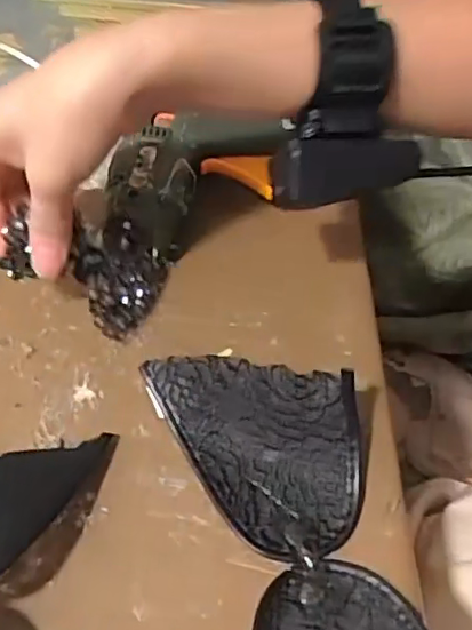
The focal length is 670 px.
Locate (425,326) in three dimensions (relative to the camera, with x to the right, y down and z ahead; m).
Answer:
(0.277, 0.013, 1.037)

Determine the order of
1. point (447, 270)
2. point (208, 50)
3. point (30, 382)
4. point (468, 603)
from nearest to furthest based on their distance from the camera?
point (208, 50) → point (30, 382) → point (468, 603) → point (447, 270)

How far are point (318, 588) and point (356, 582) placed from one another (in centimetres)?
1.6

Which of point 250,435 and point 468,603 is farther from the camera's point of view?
point 468,603

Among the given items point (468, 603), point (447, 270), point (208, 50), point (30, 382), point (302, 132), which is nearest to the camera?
point (208, 50)

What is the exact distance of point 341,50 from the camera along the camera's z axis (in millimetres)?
295

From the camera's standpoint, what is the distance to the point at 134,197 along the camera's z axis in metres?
0.397

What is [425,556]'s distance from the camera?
0.454m

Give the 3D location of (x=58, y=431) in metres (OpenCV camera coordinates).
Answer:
(-0.092, 0.060, 0.346)

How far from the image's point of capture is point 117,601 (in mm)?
301

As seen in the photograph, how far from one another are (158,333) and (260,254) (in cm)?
8.9

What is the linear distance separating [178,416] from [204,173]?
182 millimetres

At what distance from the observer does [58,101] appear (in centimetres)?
28.5

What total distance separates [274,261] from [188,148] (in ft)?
0.316

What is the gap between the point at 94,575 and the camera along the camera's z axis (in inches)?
12.06

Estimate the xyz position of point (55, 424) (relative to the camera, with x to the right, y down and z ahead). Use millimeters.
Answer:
(-95, 57, 348)

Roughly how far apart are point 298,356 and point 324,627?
133mm

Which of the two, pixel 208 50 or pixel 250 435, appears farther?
pixel 250 435

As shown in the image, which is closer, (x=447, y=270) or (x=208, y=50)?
(x=208, y=50)

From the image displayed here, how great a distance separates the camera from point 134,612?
299 millimetres

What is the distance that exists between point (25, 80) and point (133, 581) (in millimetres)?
232

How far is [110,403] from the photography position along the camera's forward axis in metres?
0.359

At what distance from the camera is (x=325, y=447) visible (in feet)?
1.084
